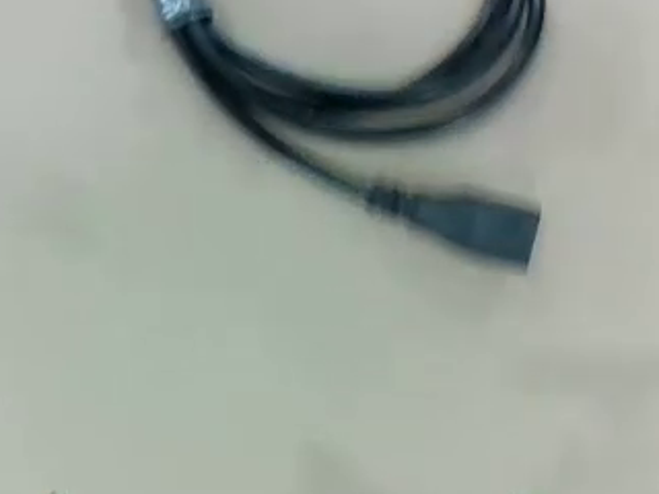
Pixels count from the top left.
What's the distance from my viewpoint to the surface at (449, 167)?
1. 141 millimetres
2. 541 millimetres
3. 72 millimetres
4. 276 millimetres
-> 4. 276 millimetres
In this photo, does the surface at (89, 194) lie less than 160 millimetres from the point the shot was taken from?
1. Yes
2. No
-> 2. No
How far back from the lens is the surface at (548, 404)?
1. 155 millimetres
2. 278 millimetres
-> 2. 278 millimetres
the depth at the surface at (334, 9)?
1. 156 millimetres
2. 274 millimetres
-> 2. 274 millimetres
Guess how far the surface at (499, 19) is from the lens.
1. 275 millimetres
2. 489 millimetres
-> 1. 275 millimetres
